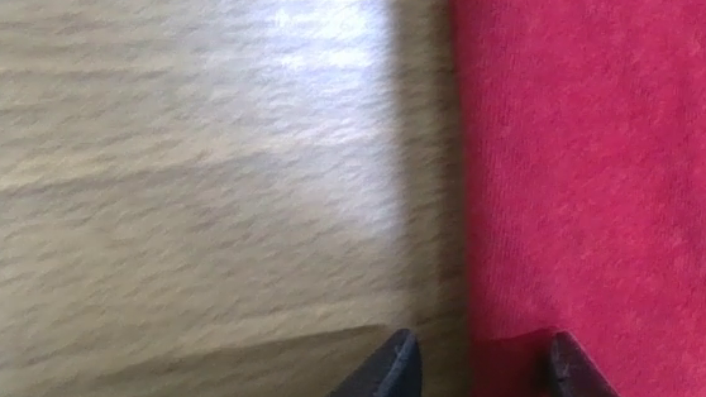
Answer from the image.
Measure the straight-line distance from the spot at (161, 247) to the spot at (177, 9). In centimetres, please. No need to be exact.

4cm or so.

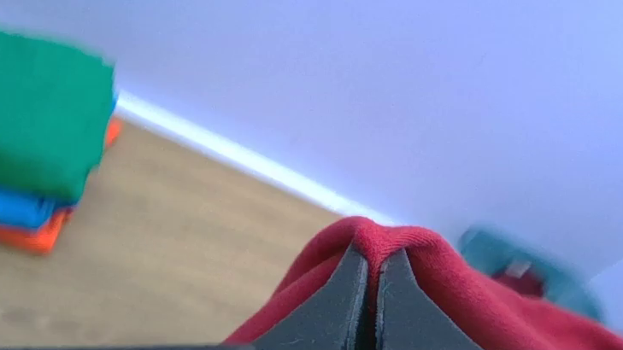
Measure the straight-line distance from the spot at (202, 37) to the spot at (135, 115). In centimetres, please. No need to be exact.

15cm or so.

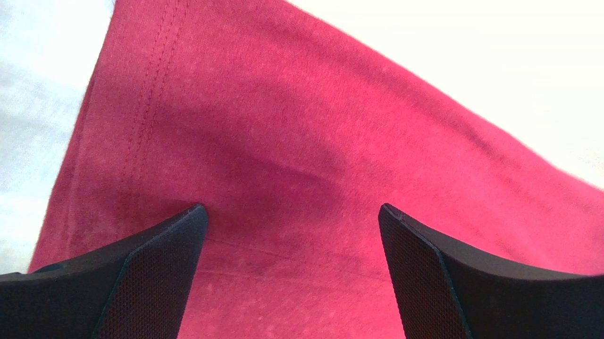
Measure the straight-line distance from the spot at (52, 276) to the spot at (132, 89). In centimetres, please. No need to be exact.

9cm or so.

